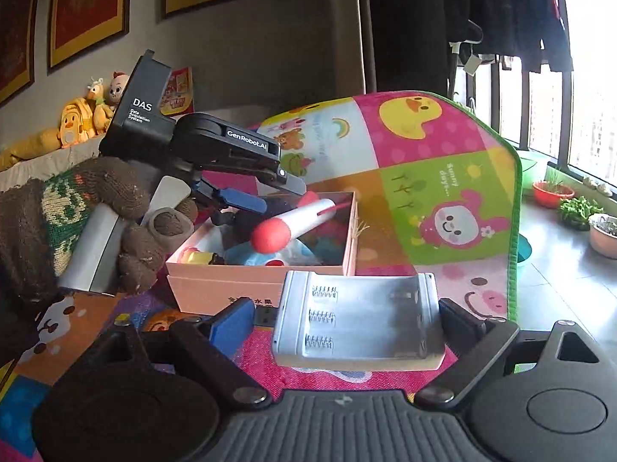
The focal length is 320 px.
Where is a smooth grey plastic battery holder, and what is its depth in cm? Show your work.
Location: (360, 322)
Endpoints: (274, 320), (441, 323)
Size in the image = √((441 − 274)² + (323 − 320)²) = 167 px
Actual size ≈ 6.6 cm
Distance = focal length × actual size ÷ size in the image = 320 × 6.6 ÷ 167 = 12.6 cm
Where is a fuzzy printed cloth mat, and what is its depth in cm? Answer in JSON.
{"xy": [446, 178], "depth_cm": 49.1}
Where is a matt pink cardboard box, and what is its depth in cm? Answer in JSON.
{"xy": [258, 280], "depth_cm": 29.1}
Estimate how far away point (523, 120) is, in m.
2.74
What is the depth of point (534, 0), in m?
1.06
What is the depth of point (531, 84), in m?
2.47
